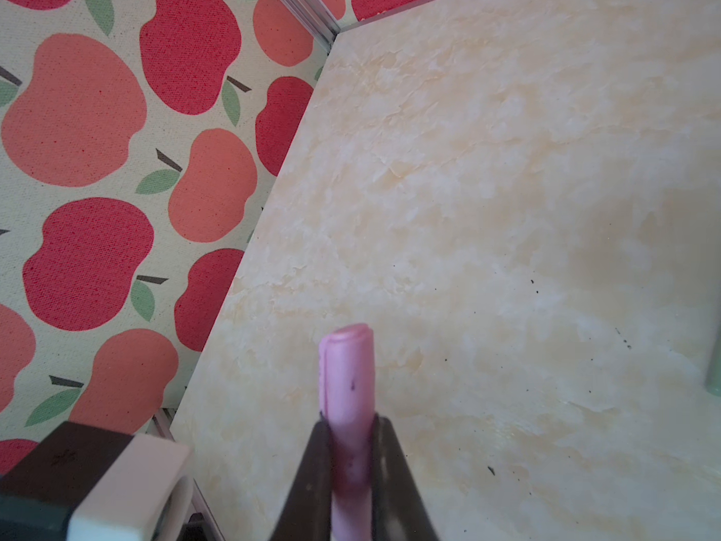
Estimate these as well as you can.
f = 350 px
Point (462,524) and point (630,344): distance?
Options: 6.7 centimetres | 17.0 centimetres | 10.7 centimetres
17.0 centimetres

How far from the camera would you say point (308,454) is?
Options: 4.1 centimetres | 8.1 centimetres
8.1 centimetres

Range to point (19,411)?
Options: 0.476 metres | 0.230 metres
0.476 metres

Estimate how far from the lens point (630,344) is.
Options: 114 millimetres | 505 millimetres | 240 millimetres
240 millimetres

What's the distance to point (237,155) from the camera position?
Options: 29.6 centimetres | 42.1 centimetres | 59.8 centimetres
59.8 centimetres

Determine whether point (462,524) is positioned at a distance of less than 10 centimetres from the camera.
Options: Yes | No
No

